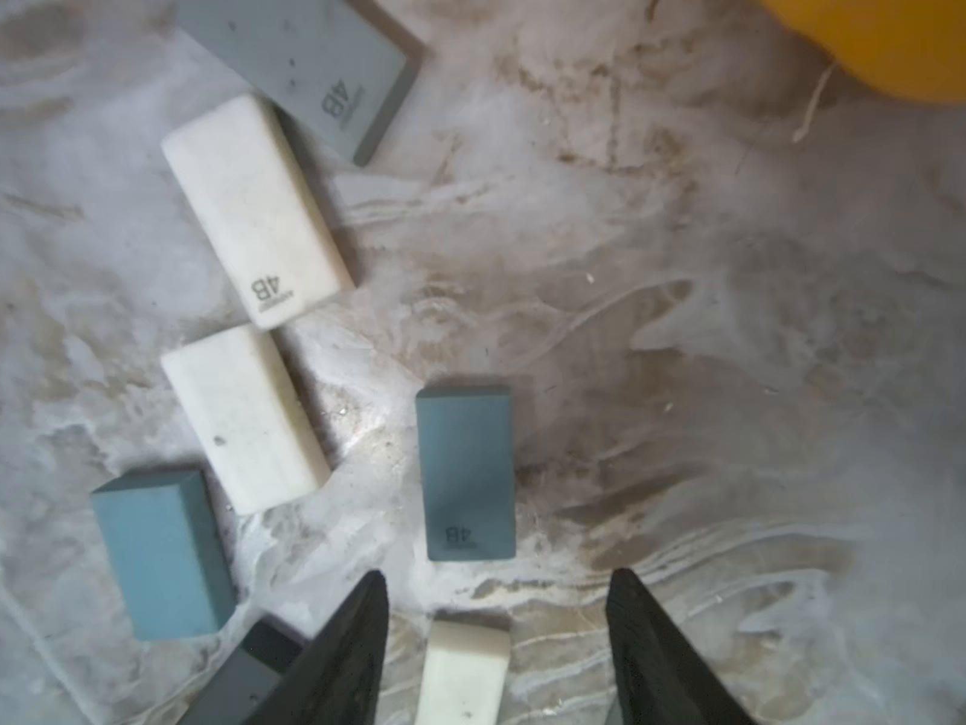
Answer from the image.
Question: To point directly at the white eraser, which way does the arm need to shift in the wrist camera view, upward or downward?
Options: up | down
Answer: down

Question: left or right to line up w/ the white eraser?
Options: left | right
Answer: left

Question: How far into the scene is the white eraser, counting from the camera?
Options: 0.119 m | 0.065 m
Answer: 0.119 m

